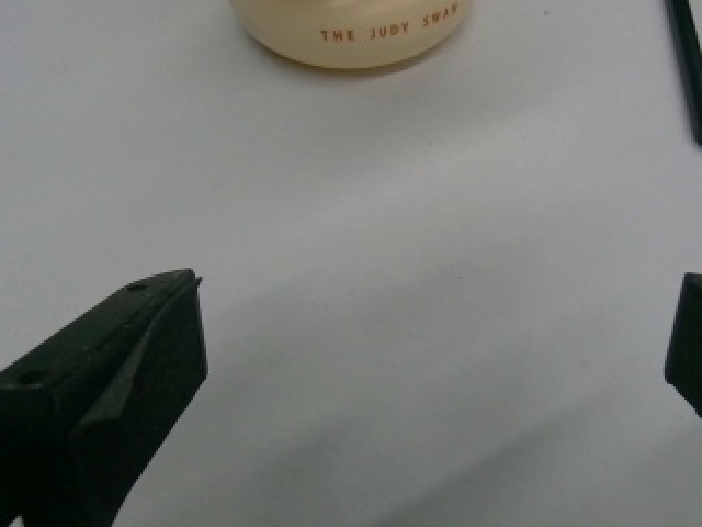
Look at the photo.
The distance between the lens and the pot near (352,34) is 16.9 cm.
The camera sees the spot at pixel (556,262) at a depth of 14.0 cm.
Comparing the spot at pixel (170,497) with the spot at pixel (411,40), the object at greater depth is the spot at pixel (411,40).
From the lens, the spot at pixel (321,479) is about 11.5 cm away.
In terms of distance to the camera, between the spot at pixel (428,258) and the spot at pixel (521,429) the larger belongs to the spot at pixel (428,258).
